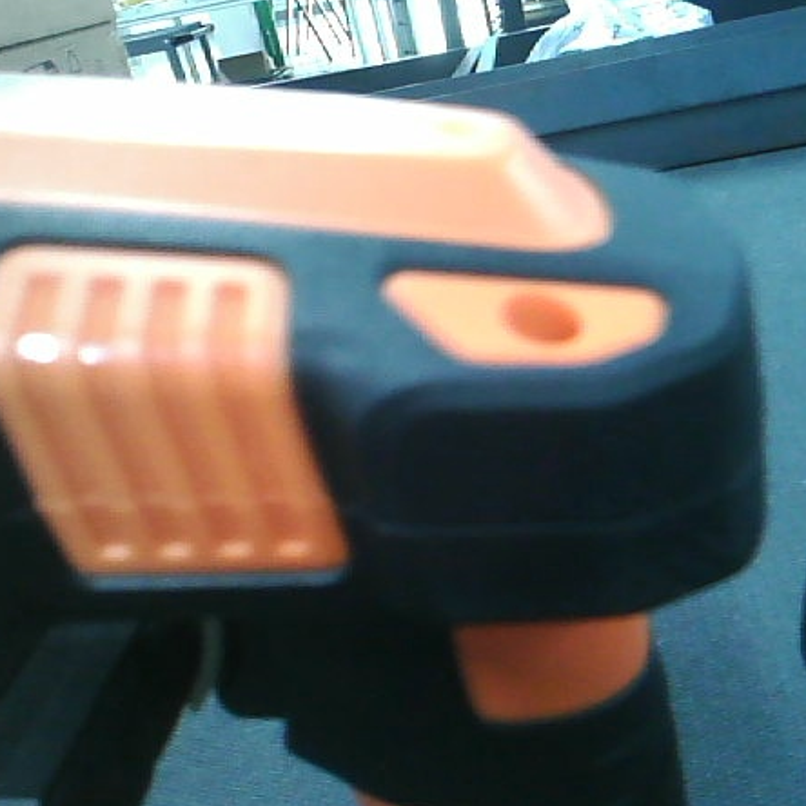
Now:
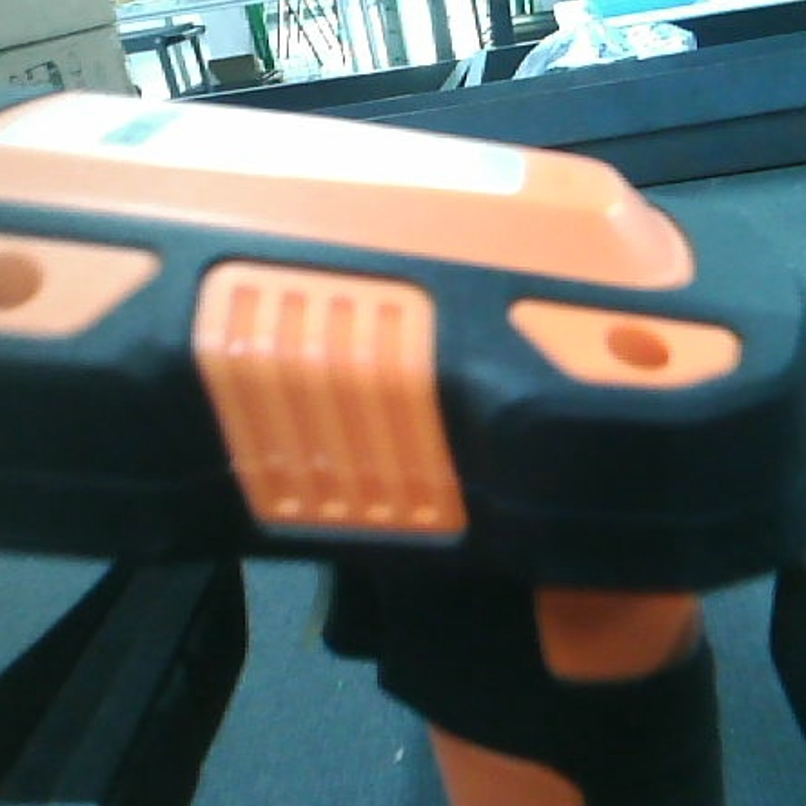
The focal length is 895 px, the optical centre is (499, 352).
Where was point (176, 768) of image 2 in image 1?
on the gripper
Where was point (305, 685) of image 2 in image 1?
hidden
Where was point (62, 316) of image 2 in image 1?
out of view
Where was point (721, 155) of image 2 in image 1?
[749, 133]
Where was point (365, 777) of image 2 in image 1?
out of view
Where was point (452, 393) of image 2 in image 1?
moved
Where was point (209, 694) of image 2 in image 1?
on the gripper
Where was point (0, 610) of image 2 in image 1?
out of view
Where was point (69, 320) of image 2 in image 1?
out of view
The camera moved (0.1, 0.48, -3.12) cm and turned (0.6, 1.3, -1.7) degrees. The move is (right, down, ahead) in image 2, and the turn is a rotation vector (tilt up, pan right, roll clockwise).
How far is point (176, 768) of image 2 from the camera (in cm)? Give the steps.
In image 1: it moves with the camera, so can't triangulate
Depth ≈ 9.2 cm
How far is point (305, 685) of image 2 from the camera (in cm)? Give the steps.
In image 1: hidden, so can't triangulate
Depth ≈ 27.7 cm
